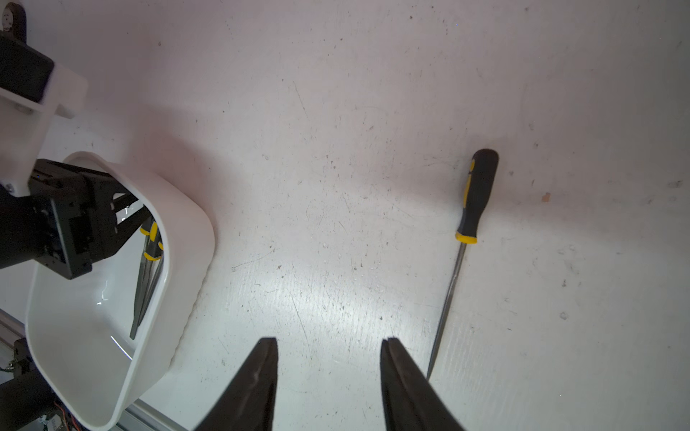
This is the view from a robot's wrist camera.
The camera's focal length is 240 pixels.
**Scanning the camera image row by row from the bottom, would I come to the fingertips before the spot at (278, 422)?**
no

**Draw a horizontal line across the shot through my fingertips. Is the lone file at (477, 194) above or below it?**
above

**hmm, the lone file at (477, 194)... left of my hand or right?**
right

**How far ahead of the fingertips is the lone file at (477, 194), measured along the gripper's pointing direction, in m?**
approximately 0.09 m

